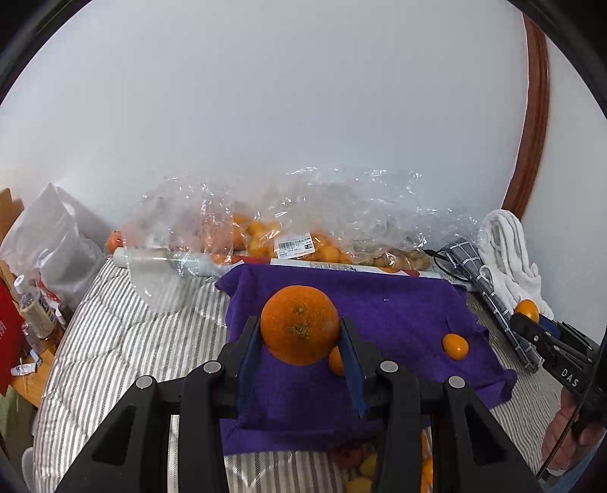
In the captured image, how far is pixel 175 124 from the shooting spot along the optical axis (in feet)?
0.99

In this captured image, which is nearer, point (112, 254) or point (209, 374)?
point (209, 374)

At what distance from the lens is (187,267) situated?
0.29m

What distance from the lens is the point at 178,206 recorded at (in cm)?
30.2

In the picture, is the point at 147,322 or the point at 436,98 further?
the point at 436,98

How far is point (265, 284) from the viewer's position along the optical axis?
0.942 feet

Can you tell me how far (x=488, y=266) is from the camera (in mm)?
331

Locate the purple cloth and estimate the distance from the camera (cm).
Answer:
[398, 322], 29.3 cm

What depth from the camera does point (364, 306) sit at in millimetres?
310

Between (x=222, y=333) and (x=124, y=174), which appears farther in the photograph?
(x=124, y=174)

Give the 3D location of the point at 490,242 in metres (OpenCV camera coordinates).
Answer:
(0.418, -0.045, 0.385)

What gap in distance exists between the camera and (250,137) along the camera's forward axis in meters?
0.34

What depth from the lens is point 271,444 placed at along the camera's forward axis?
0.437 feet

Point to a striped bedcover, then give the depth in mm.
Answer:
(113, 341), 195 mm

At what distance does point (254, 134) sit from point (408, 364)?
1.324ft

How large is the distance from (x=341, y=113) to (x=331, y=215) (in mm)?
181

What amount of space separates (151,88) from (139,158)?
0.434ft

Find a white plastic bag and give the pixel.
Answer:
(49, 242)

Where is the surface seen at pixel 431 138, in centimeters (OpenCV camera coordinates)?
(26.8, -25.3, 36.9)

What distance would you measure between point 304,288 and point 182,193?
28.6 centimetres
